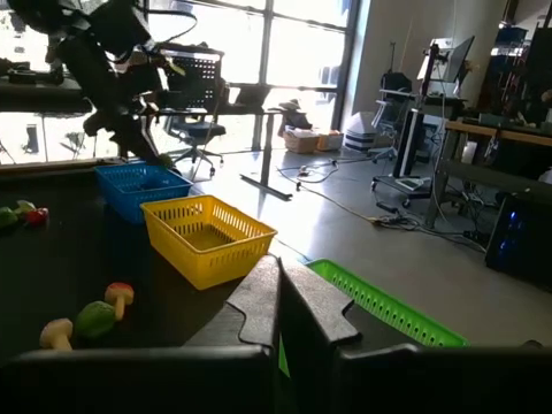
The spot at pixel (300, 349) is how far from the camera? 0.080 meters
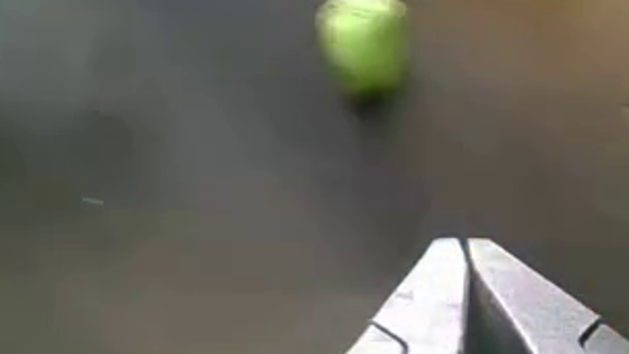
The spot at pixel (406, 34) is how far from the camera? 0.257 meters
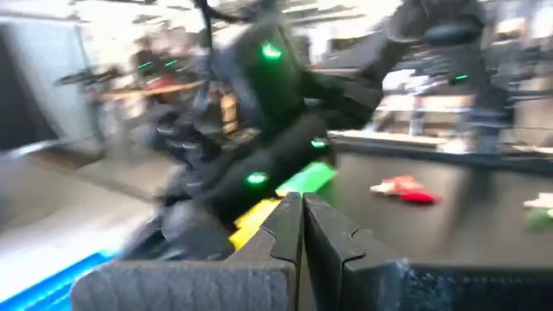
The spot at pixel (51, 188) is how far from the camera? 2.719 meters
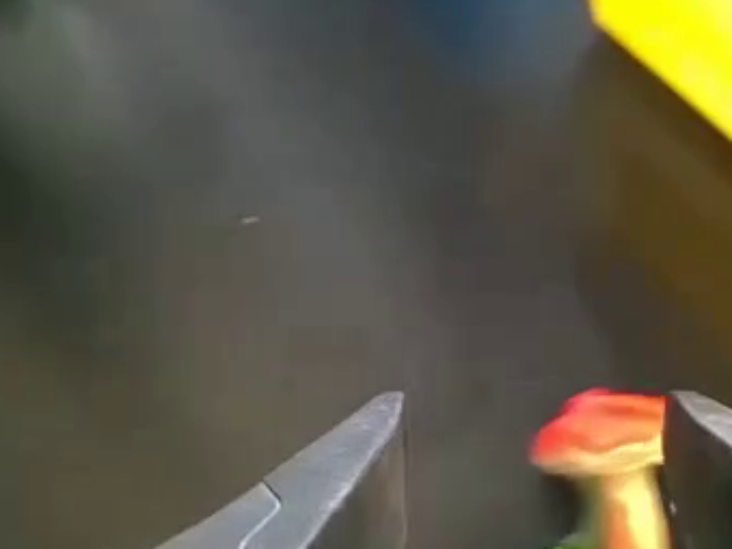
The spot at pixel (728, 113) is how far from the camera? 0.167 meters
